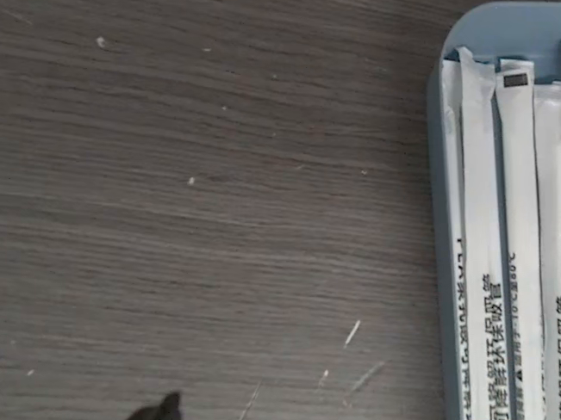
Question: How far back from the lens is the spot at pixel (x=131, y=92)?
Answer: Maybe 8.9 in.

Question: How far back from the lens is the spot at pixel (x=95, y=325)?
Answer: Maybe 8.9 in.

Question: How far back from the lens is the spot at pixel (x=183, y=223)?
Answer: Maybe 8.9 in.

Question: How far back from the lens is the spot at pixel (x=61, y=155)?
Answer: Maybe 8.9 in.

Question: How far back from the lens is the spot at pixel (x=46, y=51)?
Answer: Maybe 8.8 in.

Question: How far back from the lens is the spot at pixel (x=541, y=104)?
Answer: Maybe 8.9 in.

